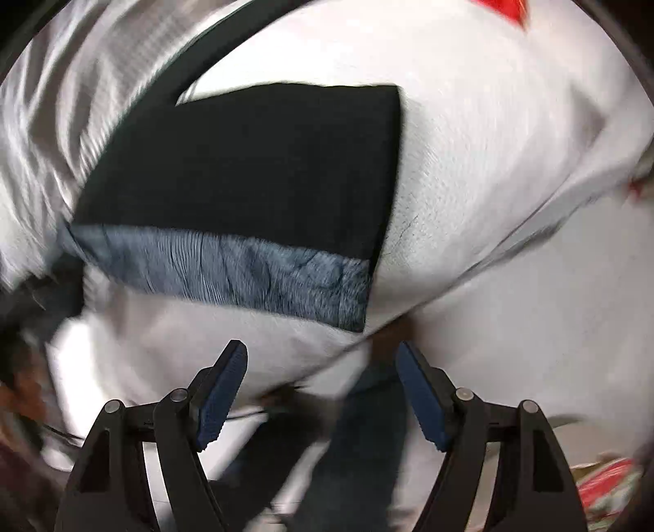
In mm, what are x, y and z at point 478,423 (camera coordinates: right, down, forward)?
(45, 43, 54)

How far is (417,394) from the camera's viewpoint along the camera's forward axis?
8.4 cm

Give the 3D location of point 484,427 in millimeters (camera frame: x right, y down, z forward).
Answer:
(46, 43, 52)

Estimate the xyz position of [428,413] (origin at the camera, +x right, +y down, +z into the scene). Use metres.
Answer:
(0.036, 0.047, 0.072)

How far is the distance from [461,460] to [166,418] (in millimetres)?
83

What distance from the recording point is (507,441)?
0.05 metres

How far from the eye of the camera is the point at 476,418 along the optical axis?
0.184 ft

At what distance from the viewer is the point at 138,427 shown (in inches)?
2.14

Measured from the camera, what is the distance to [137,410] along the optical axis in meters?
0.06

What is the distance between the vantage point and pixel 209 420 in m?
0.07

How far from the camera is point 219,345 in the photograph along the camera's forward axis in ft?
0.52

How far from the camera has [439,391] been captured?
73mm

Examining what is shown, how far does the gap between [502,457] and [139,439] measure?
125 millimetres

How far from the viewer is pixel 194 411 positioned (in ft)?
0.21

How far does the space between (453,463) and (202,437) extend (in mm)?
71
